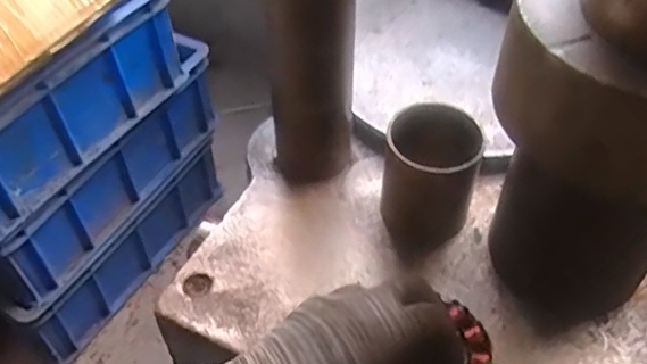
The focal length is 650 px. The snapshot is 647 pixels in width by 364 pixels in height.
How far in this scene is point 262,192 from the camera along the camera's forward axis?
0.54 meters

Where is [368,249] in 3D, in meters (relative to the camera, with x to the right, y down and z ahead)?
(0.035, 0.052, 0.500)

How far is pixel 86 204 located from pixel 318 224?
41.7cm

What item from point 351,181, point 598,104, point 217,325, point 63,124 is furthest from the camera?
point 63,124

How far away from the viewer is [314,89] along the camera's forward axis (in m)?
0.49

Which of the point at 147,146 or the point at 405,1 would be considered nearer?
the point at 405,1

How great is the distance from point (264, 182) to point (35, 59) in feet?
0.82

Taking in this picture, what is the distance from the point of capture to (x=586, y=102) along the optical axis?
1.034 ft

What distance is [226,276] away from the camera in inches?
19.16

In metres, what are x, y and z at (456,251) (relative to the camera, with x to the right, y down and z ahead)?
(0.103, 0.054, 0.498)

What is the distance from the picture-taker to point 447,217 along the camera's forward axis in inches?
19.40

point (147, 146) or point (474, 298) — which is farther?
point (147, 146)

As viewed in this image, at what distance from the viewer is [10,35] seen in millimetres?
584

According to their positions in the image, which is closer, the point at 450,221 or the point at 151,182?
the point at 450,221

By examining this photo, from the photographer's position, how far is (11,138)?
673 mm

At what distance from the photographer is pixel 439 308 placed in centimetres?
35.8

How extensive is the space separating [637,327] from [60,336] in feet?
2.37

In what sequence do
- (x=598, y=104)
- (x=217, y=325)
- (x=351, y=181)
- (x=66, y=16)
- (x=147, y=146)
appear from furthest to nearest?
(x=147, y=146) > (x=66, y=16) > (x=351, y=181) > (x=217, y=325) > (x=598, y=104)

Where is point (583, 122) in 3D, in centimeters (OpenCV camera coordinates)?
(12.9, -3.0, 32.1)

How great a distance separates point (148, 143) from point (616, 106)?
685 millimetres

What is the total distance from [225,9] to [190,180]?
18.25 inches

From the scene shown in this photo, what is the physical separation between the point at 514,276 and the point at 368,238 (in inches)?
4.43

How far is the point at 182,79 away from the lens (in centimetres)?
86.2
